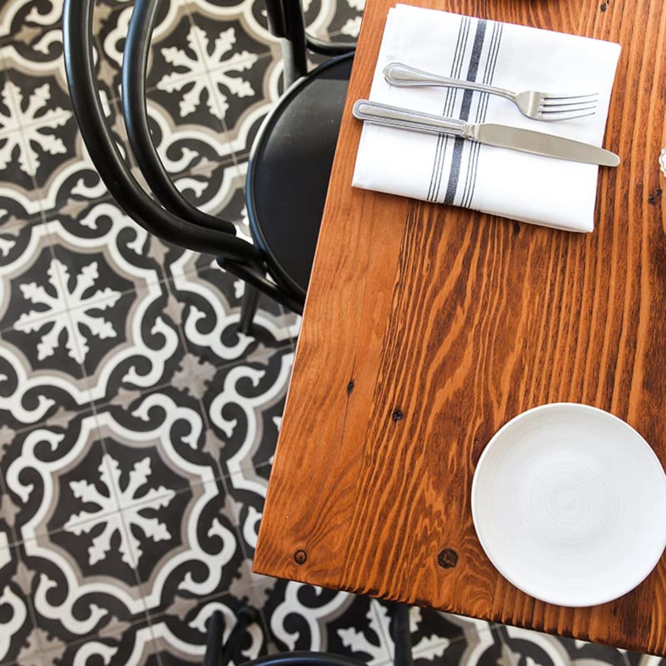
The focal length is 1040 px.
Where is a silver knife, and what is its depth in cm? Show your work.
Pixel: (486, 133)
Endpoints: (354, 107), (618, 159)
Apparent size = √((618 − 354)² + (159 − 107)²) = 269 px
Actual size ≈ 23.3 cm
Distance = focal length × actual size ÷ apparent size = 1040 × 23.3 ÷ 269 = 90.1 cm
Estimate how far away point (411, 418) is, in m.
0.905
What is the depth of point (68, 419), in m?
1.562
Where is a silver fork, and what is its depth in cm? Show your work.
Pixel: (521, 101)
Endpoints: (384, 71), (593, 112)
Apparent size = √((593 − 384)² + (112 − 71)²) = 213 px
Actual size ≈ 18.7 cm
Distance = focal length × actual size ÷ apparent size = 1040 × 18.7 ÷ 213 = 91.3 cm
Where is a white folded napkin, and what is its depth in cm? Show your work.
Pixel: (476, 161)
Endpoints: (372, 88), (600, 144)
Apparent size = √((600 − 372)² + (144 − 88)²) = 235 px
Actual size ≈ 20.5 cm
Distance = focal length × actual size ÷ apparent size = 1040 × 20.5 ÷ 235 = 90.7 cm
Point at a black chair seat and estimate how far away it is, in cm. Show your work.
Pixel: (296, 171)
Endpoints: (276, 278), (326, 62)
Apparent size = √((326 − 276)² + (278 − 62)²) = 222 px
Actual size ≈ 26.0 cm
Distance = focal length × actual size ÷ apparent size = 1040 × 26.0 ÷ 222 = 121.8 cm
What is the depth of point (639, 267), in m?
0.913
